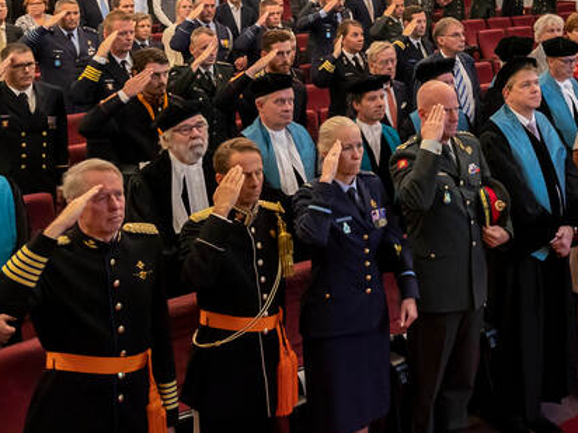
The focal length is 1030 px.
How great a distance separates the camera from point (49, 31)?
23.1 feet

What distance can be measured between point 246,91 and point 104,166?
2.61 meters

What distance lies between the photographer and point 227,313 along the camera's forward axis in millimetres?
3126

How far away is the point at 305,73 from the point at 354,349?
19.9 feet

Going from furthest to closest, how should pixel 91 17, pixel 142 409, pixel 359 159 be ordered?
pixel 91 17, pixel 359 159, pixel 142 409

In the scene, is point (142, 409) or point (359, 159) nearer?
point (142, 409)

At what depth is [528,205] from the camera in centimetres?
411

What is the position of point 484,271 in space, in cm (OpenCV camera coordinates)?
(73, 20, 379)

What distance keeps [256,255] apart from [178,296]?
3.69 ft

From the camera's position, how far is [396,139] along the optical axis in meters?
4.83

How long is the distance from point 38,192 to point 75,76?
5.79 ft

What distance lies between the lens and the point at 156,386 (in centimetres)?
300

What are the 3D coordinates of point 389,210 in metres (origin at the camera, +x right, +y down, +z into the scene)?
(0.37, -0.02, 3.75)

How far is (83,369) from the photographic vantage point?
2.81 m

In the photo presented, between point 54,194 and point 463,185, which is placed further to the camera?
point 54,194

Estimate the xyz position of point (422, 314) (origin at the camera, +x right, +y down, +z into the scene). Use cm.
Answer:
(49, 36, 374)

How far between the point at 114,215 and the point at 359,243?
0.89m

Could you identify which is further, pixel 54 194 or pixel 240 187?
pixel 54 194

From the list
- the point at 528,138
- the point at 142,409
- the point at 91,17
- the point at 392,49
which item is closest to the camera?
the point at 142,409

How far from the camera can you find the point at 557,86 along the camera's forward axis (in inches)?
196

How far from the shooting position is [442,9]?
46.9ft

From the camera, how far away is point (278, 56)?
5258 millimetres

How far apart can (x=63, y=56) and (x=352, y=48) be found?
6.54 feet
